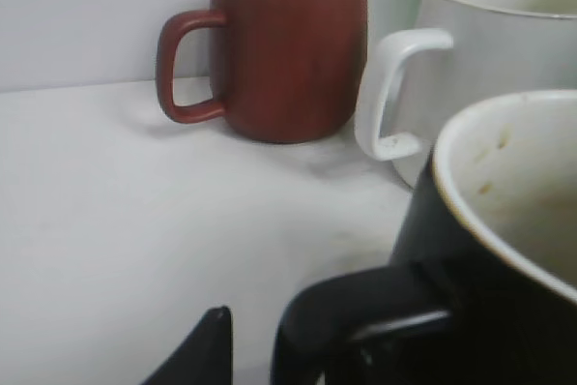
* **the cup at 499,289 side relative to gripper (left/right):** Right
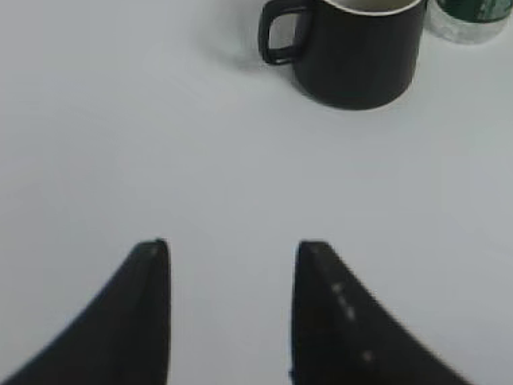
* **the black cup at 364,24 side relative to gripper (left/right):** Right
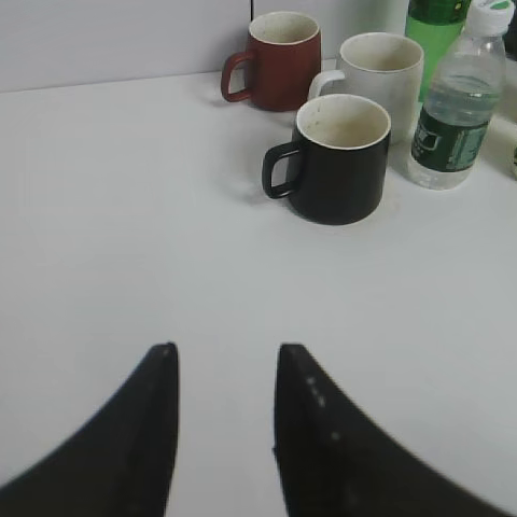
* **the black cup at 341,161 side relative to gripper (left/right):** Right
